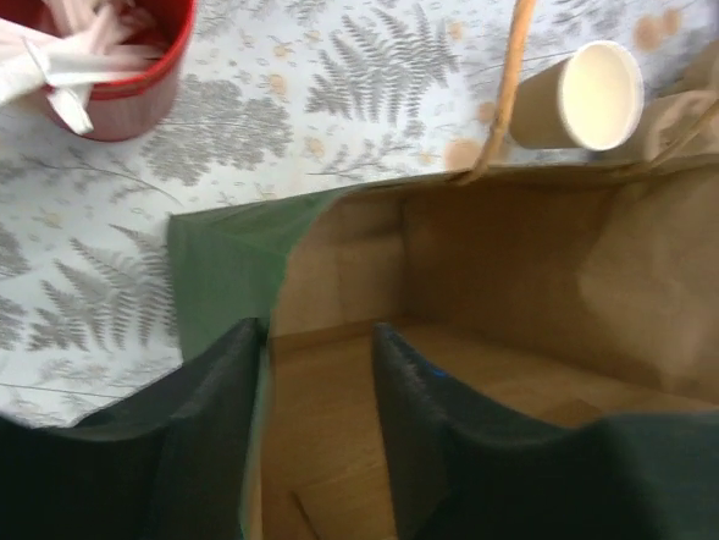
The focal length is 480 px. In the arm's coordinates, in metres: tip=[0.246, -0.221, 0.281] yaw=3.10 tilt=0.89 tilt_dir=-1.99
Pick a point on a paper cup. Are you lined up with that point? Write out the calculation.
Paper cup: at (585, 102)
Where the gripper would land if lowered straight down: (187, 276)
Gap right in the image ≈ 0.302 m
Gap up in the image ≈ 0.143 m
Image right, in the arm's axes = (cos(yaw), sin(yaw)) = (cos(3.10), sin(3.10)) = (-0.999, 0.042)
Image up, in the arm's axes = (-sin(yaw), cos(yaw)) = (-0.042, -0.999)
Move = gap right × image right + gap up × image up = 0.302 × (-0.999, 0.042) + 0.143 × (-0.042, -0.999) = (-0.308, -0.130) m
New position = tip + move = (0.246, -0.221) + (-0.308, -0.130) = (-0.062, -0.351) m
Length of the move = √((-0.308)² + (-0.130)²) = 0.334 m
Lined up (within 0.02 m)? 0.334 ≥ 0.02, so no
